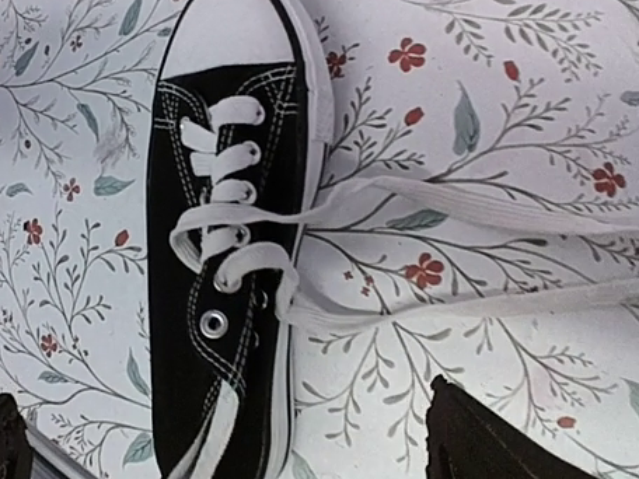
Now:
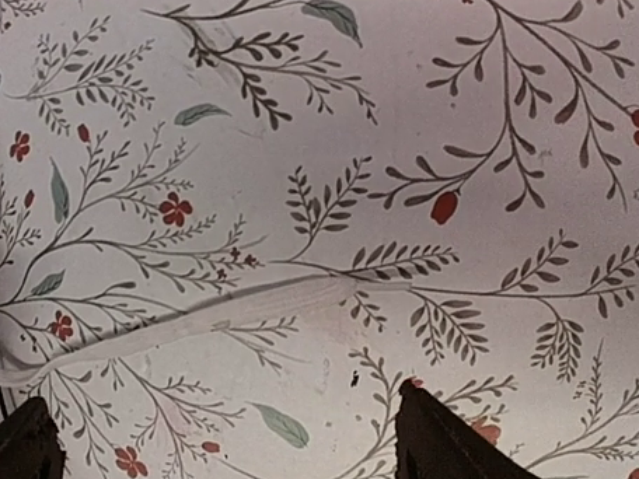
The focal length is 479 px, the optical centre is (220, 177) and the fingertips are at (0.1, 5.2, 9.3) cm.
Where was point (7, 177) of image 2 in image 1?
[378, 83]
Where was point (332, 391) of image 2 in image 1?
out of view
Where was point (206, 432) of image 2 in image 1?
[569, 406]
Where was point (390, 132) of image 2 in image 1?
out of view
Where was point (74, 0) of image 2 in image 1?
out of view
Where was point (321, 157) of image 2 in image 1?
out of view
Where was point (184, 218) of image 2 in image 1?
[616, 190]
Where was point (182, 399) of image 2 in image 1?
[557, 370]
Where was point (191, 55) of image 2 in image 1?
out of view
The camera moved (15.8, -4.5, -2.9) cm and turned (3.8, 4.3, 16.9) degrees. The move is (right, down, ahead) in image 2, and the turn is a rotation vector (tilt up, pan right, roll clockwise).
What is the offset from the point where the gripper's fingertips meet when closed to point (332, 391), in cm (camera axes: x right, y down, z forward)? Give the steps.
In image 1: out of view, so can't triangulate
Estimated depth ≈ 15.5 cm
Right of the camera ≈ 4.0 cm
Down from the camera ≈ 7.6 cm
Offset = (right, down, depth) - fingertips = (4.0, 7.6, 15.5) - (0.1, 5.2, 9.3) = (3.9, 2.4, 6.2) cm
Between the fingers? no
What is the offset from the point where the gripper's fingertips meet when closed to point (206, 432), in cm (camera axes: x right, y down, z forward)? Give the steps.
In image 1: (569, 406)
Lens distortion: too large to triangulate
Estimated depth ≈ 17.7 cm
Right of the camera ≈ -0.6 cm
Down from the camera ≈ 10.4 cm
Offset = (right, down, depth) - fingertips = (-0.6, 10.4, 17.7) - (0.1, 5.2, 9.3) = (-0.7, 5.2, 8.4) cm
Between the fingers? no
